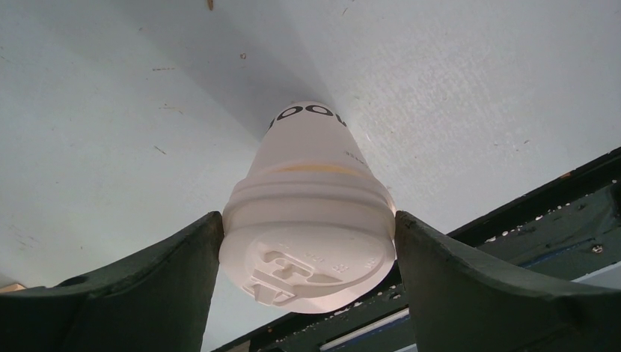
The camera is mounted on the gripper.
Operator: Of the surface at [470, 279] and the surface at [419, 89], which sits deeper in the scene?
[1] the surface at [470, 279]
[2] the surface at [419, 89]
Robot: [2]
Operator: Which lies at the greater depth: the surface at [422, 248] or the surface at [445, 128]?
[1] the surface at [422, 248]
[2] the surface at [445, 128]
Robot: [2]
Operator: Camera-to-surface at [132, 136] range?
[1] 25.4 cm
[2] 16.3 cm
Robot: [1]
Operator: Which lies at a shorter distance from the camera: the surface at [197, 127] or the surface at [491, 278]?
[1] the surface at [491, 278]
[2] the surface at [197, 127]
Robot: [1]
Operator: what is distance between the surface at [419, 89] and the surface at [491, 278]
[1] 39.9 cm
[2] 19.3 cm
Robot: [2]
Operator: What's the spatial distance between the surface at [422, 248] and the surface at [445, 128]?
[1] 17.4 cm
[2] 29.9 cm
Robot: [1]
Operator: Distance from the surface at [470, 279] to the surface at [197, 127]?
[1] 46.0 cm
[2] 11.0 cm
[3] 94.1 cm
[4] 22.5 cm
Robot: [4]
